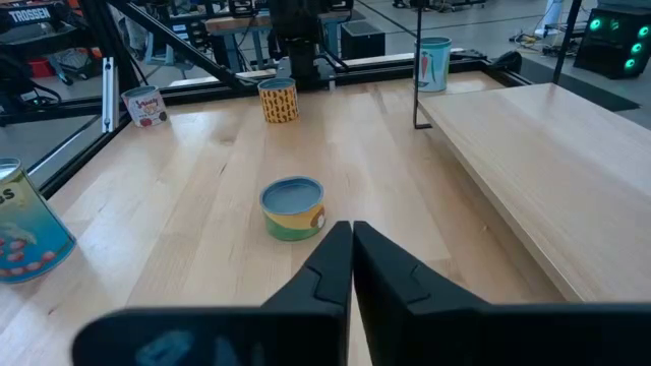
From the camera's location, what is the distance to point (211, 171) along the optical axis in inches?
17.77

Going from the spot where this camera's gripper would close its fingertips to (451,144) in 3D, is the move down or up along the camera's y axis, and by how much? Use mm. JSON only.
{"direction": "up", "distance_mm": 58}

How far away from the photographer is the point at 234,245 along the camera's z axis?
1.063 ft

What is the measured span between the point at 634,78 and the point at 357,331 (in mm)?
3751

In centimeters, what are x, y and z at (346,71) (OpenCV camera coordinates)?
(4.8, -23.9, 72.2)

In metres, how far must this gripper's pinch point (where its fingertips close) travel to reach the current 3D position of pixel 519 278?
0.215

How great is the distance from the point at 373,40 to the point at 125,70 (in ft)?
7.027

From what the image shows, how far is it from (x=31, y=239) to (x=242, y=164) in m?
0.235

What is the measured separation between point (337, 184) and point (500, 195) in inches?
6.97

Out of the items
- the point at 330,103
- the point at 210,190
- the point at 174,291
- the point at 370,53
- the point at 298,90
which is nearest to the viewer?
the point at 174,291

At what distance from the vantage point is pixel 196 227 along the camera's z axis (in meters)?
0.354

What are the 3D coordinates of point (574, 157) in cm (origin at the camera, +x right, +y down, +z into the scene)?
(23.8, -2.3, 31.1)

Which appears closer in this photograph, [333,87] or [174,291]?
[174,291]

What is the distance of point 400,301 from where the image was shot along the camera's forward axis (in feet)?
0.212

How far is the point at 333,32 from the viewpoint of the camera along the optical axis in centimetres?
213.0

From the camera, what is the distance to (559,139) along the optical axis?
0.340 metres

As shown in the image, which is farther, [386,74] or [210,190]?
[386,74]

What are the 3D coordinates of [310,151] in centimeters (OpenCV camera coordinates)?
(-1.9, -4.1, 46.6)

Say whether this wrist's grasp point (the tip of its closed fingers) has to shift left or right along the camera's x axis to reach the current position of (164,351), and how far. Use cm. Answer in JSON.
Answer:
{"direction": "left", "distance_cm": 2.7}

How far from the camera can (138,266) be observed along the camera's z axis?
12.37 inches

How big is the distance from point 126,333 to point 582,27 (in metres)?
4.587

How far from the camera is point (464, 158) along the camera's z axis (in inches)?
13.14

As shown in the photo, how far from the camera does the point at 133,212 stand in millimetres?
389

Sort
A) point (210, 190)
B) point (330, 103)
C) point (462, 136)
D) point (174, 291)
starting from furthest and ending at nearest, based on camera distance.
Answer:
point (330, 103), point (210, 190), point (462, 136), point (174, 291)

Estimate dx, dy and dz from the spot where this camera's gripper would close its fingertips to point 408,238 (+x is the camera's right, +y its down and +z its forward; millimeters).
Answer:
(68, 35, 198)

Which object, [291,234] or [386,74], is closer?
[291,234]

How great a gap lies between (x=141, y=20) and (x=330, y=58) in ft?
1.216
